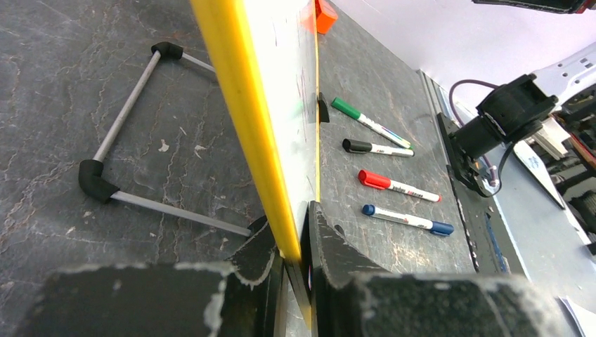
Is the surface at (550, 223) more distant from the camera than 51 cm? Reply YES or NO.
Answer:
YES
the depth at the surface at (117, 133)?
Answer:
Estimated at 17.8 cm.
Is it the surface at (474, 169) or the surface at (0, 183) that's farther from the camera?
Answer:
The more distant is the surface at (474, 169).
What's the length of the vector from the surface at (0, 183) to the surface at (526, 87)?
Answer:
roughly 59.6 cm
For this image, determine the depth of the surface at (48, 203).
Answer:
14.7 cm or so.
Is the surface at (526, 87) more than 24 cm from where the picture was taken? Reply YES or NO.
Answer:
YES
